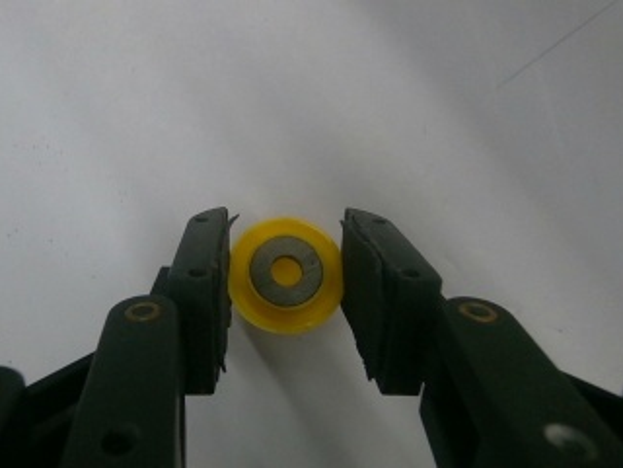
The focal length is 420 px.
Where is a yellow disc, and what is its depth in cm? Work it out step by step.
Pixel: (289, 318)
Edge pixels: (285, 219), (285, 332)
Size in pixels = 332 - 219 = 113 px
True size ~ 2.3 cm
Depth = focal length * true size / size in pixels = 420 * 2.3 / 113 = 8.5 cm
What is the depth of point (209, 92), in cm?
13.7
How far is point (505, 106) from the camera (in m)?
0.134
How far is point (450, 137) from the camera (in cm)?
13.3
